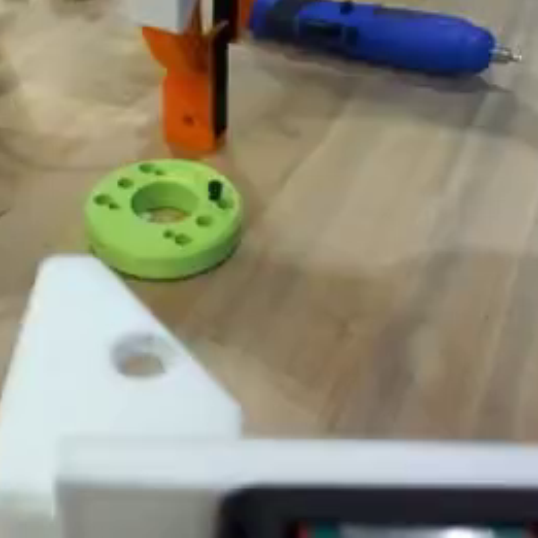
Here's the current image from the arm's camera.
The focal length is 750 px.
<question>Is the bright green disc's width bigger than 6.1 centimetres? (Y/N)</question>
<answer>Y</answer>
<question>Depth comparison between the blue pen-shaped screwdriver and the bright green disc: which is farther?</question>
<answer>The blue pen-shaped screwdriver is further away.</answer>
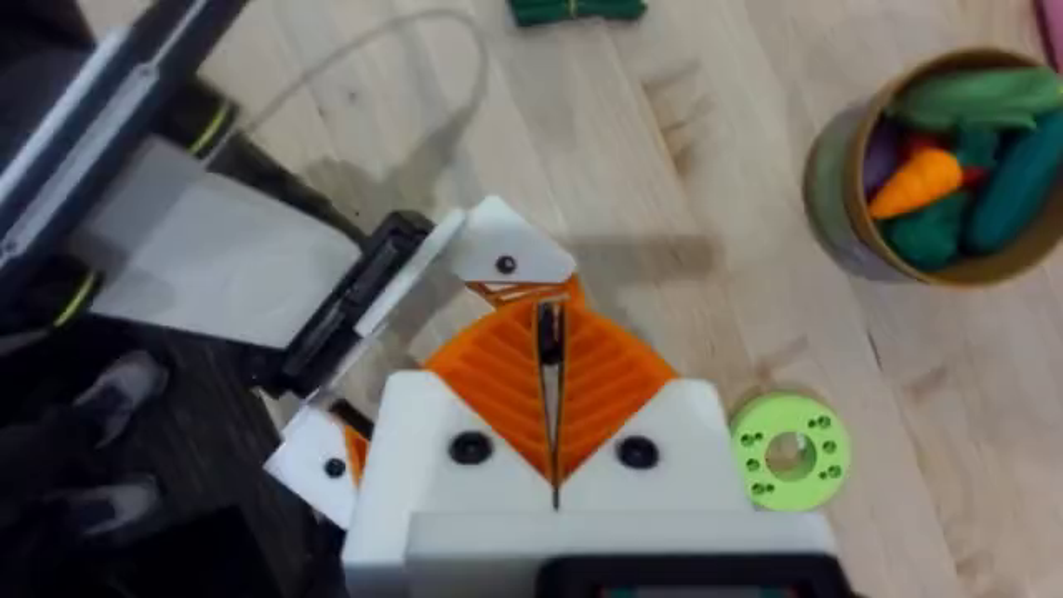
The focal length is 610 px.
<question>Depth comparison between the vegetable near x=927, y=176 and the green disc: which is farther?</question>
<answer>The green disc is further away.</answer>
